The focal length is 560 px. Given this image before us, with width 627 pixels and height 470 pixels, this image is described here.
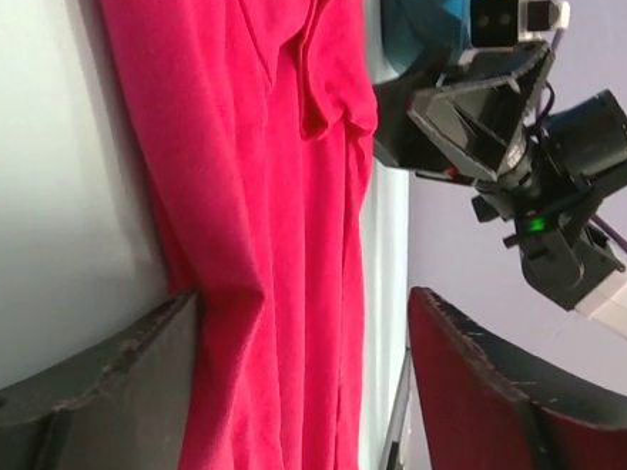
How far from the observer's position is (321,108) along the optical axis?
249 millimetres

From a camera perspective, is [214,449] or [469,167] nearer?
[214,449]

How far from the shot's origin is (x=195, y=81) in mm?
127

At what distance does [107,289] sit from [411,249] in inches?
30.55

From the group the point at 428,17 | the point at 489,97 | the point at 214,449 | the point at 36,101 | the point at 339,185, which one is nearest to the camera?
the point at 36,101

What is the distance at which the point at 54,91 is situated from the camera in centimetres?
10.5

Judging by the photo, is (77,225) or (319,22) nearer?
(77,225)

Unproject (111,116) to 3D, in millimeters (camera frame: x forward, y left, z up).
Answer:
(124, 46, 27)

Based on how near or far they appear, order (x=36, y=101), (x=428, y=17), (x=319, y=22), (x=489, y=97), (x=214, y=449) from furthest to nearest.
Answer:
(x=428, y=17), (x=489, y=97), (x=319, y=22), (x=214, y=449), (x=36, y=101)

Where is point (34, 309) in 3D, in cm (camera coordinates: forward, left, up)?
(10.4, 5.3, -1.4)

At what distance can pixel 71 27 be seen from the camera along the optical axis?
10.8 centimetres

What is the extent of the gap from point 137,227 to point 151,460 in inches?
2.17

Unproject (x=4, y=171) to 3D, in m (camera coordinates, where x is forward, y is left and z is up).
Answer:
(0.095, 0.054, 0.011)

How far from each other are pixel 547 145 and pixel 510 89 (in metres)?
0.078

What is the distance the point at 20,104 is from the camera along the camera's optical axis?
0.319 ft

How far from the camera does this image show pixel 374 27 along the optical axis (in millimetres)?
448

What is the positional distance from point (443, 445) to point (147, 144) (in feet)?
0.312

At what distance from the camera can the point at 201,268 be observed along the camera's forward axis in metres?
0.142

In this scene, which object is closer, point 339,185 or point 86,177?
point 86,177

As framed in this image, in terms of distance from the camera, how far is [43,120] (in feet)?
0.337

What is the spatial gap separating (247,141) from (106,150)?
0.063 m

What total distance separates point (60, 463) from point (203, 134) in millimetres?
80

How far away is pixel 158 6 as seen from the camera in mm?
118
